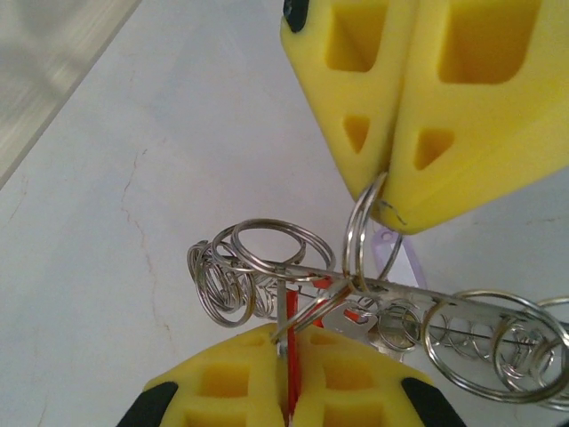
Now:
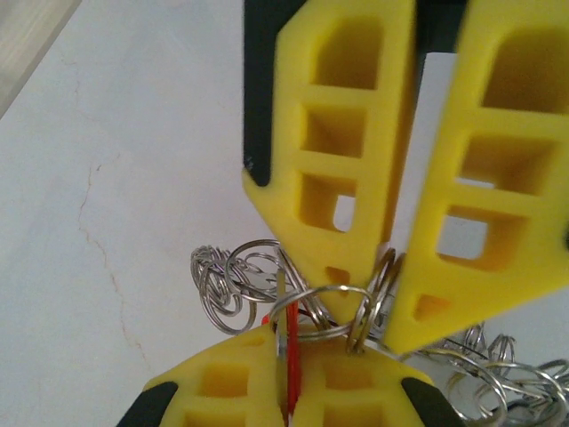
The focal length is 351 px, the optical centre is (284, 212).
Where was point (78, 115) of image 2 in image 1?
[131, 101]
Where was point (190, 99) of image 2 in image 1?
[237, 86]
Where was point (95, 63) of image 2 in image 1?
[150, 54]
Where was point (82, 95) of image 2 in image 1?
[136, 83]
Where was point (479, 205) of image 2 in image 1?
moved
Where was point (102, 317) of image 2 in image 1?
[135, 295]
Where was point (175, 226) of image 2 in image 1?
[212, 210]
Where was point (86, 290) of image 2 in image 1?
[122, 268]
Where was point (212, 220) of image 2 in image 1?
[250, 205]
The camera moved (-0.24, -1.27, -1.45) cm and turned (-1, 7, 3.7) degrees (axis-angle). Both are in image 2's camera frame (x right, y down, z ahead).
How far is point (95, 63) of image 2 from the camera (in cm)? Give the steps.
In image 1: (150, 54)
Lens distortion: small
Corrected for the turn = (150, 54) rotated by (1, -7, -3.7) degrees = (86, 48)
Disparity in y = 48 − 63 = -15 px
Pixels from centre = 48 − 212 = -164 px
Depth = (focal length × move down − pixels from centre × move ahead) ÷ disparity = (351 × (-1.27) − (-164) × (-1.45)) ÷ (-15) = (-445.77 − 237.8) ÷ (-15) = -683.57 ÷ (-15) = 45.6 cm
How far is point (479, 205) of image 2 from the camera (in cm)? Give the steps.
In image 1: it moved, so can't triangulate
Estimated depth ≈ 5.0 cm
